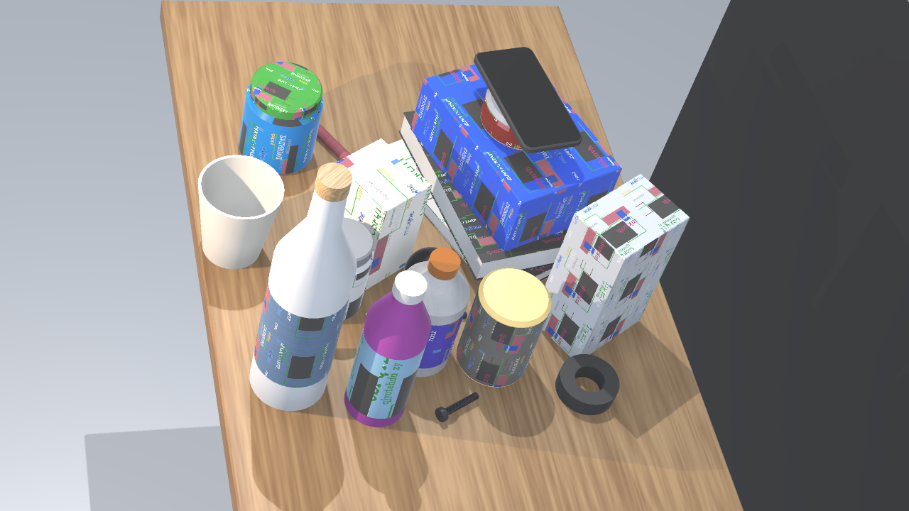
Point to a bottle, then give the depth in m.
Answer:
[305,300], 1.427 m

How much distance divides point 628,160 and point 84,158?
3.367 feet

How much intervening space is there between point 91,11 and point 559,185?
5.414ft

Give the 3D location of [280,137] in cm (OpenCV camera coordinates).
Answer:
(-18.5, -12.6, 170.1)

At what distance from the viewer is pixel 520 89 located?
1671mm

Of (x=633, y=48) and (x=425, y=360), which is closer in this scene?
(x=425, y=360)

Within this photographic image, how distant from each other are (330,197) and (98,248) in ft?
4.65

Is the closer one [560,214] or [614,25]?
[560,214]

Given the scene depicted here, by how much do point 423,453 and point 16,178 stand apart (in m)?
1.43

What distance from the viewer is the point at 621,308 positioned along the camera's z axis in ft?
5.41

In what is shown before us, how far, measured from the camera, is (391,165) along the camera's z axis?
5.313 feet

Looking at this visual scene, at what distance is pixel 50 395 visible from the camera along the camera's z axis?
97.78 inches

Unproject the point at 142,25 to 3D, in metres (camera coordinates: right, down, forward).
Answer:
(-0.595, -0.438, 3.048)

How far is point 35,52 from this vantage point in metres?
2.94

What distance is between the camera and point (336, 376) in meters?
1.60

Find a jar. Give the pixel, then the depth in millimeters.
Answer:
[281,116], 1682 millimeters

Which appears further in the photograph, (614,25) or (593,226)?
(614,25)

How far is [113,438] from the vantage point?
245.9 cm

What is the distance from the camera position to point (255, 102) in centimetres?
168.9
